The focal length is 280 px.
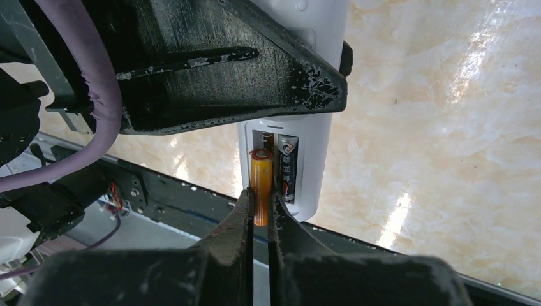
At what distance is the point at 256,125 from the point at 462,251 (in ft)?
1.00

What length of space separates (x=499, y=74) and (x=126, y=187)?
19.79 inches

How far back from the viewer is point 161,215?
0.48m

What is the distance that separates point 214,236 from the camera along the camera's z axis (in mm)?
82

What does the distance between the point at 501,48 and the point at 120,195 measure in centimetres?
53.8

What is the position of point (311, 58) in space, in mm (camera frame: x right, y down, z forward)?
(13, -31, 88)

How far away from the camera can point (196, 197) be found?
1.381 ft

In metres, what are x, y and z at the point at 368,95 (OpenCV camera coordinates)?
(0.087, -0.053, 0.245)

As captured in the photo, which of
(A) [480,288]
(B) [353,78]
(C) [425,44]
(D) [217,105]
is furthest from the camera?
(A) [480,288]

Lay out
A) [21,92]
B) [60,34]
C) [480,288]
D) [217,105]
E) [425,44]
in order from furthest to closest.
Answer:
[480,288] > [425,44] > [21,92] > [217,105] > [60,34]

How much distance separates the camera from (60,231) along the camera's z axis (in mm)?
390

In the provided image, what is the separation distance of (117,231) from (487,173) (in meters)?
0.64

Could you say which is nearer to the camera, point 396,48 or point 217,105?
point 217,105

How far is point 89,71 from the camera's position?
0.279 ft

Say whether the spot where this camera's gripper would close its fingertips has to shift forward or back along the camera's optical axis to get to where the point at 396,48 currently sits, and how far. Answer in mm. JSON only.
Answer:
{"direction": "forward", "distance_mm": 68}

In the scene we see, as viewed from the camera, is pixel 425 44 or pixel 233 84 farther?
pixel 425 44

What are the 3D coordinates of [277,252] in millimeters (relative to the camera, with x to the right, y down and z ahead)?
(2, 24, 69)

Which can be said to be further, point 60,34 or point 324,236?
point 324,236

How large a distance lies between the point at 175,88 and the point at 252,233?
0.196ft

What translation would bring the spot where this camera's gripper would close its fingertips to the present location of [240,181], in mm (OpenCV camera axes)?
(-37, 15, 220)

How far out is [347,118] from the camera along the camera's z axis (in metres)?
0.26

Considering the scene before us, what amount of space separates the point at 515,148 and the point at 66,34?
0.30 m

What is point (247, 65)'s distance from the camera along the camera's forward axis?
3.66 inches

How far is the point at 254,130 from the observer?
12.4 centimetres

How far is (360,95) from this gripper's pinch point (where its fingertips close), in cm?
14.9

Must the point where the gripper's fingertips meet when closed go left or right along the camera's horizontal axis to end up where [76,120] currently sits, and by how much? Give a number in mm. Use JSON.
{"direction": "left", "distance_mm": 64}

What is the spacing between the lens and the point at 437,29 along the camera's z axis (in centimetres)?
20.0
